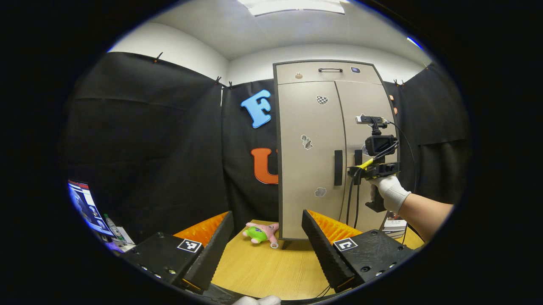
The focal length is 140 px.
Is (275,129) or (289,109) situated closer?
(289,109)

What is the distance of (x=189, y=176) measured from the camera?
770 millimetres

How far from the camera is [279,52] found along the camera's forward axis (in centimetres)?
121.9

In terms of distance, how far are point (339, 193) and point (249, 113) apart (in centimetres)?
90.5

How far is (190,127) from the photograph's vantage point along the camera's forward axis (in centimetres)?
79.1

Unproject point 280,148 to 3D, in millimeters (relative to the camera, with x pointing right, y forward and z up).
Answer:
(41, 527, 25)

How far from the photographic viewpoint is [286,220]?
553 millimetres

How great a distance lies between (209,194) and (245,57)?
1.83m

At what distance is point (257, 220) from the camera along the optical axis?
1.04m

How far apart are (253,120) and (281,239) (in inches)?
37.18

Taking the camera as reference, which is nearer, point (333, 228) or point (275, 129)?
point (333, 228)

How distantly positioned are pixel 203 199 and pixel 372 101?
117.2 centimetres

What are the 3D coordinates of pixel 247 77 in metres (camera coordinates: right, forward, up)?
(-0.257, 1.298, 0.996)

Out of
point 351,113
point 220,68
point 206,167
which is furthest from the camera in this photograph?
point 220,68

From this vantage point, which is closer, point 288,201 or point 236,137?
point 288,201

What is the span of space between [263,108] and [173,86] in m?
0.72

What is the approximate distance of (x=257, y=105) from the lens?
1019 millimetres

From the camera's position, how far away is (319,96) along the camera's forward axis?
0.48 meters

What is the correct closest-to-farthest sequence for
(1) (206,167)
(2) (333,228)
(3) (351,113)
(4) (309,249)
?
(2) (333,228), (3) (351,113), (4) (309,249), (1) (206,167)

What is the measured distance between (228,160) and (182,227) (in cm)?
70.1

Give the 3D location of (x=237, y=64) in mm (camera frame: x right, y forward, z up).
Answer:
(-420, 1356, 1329)

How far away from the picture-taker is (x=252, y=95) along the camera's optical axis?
102.9cm

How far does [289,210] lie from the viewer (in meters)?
0.54
